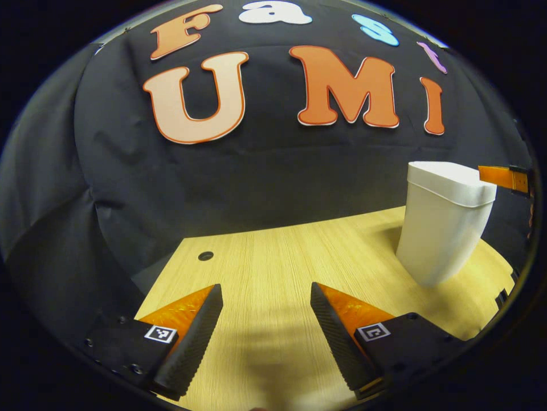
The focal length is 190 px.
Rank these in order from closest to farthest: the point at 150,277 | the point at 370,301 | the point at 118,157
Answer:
1. the point at 370,301
2. the point at 118,157
3. the point at 150,277

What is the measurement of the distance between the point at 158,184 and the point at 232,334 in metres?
0.474

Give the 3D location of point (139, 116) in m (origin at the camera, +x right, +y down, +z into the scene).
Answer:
(-0.362, -0.281, 0.341)

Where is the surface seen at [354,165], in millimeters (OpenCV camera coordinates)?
(241, -137, 496)

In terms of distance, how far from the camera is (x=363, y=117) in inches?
16.62

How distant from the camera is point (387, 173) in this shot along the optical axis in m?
0.516

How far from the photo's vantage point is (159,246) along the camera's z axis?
51.6cm

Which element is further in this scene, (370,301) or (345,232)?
(345,232)

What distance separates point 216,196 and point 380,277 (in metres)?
0.494

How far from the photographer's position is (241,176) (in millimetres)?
482

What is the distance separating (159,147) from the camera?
1.338ft

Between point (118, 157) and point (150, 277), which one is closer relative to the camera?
point (118, 157)

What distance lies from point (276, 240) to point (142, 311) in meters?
0.434

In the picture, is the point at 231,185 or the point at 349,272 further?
the point at 231,185

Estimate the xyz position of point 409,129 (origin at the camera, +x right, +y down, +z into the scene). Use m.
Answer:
(0.473, -0.298, 0.445)

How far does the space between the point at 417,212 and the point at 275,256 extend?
1.232ft

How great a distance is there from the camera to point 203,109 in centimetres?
38.2

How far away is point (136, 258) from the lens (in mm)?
461

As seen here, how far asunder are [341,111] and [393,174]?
29.9 cm

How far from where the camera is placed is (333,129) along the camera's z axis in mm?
441

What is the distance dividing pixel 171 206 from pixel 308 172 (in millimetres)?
423

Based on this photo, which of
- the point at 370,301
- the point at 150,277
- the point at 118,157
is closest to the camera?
the point at 370,301

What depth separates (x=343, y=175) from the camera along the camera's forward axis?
0.509 metres
